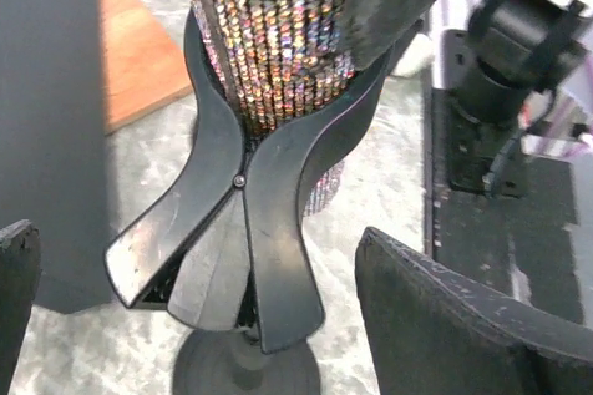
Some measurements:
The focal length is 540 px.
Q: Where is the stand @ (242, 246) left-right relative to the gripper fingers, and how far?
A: Estimate: 1.1cm to the right.
